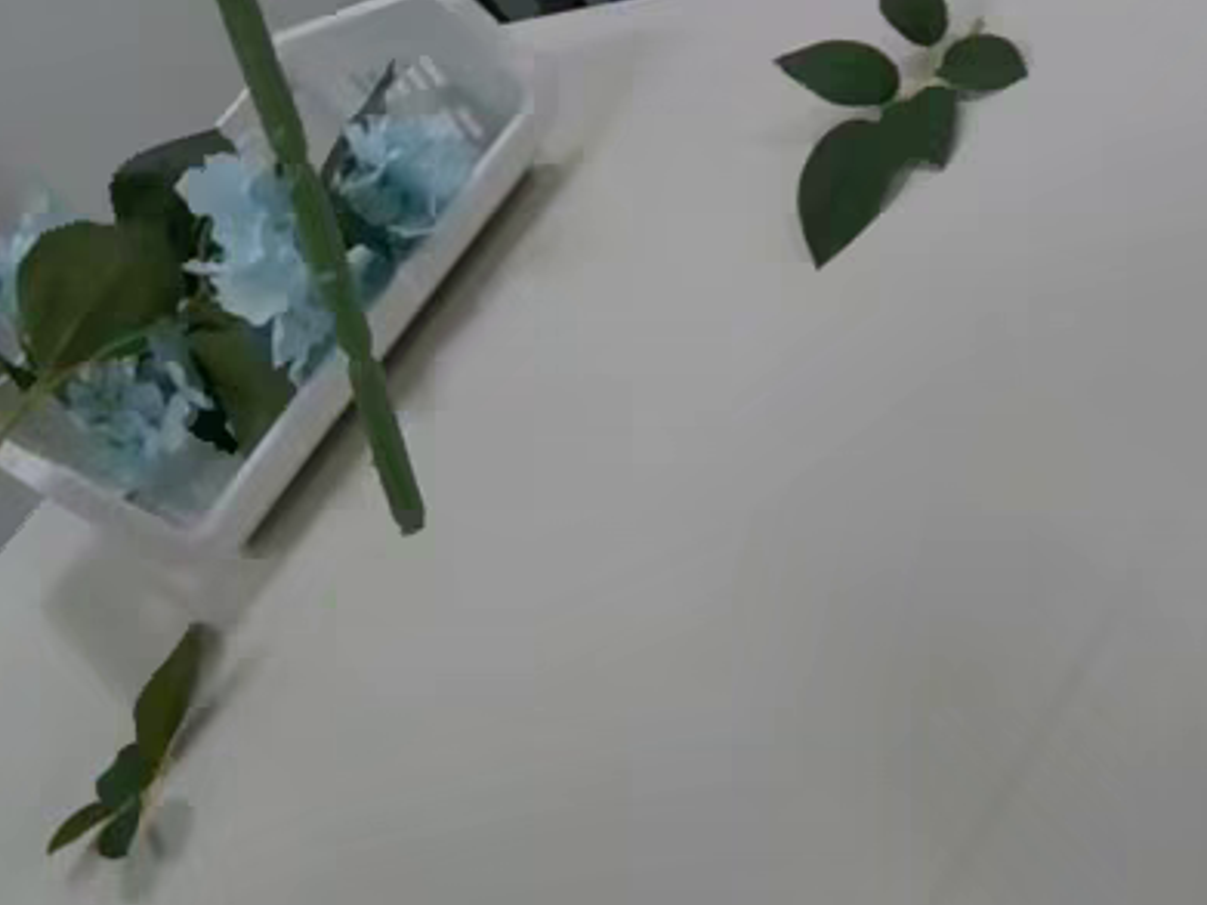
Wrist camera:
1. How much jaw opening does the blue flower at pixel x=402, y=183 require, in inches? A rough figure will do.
Looks like 3 in.
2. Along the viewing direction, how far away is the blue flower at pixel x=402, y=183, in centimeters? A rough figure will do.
Roughly 70 cm from the viewpoint.
